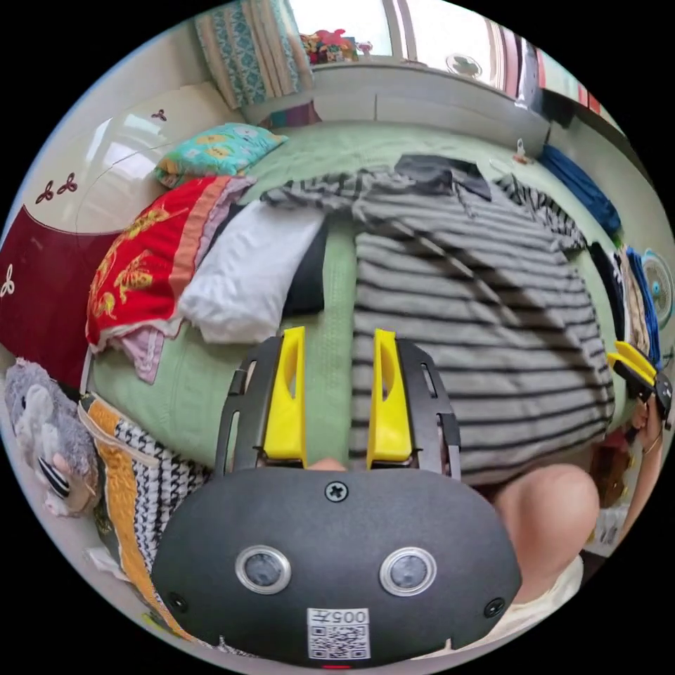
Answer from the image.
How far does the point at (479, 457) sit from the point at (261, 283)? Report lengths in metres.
About 0.408 metres, straight-line.
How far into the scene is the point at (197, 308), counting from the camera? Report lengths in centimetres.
About 26.8 centimetres from the camera.
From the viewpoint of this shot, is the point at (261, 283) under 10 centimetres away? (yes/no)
No.
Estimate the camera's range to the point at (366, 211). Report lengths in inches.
Maybe 13.1 inches.
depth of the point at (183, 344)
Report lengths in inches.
I'd say 12.0 inches.
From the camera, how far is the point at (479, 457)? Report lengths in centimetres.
Roughly 21.7 centimetres.
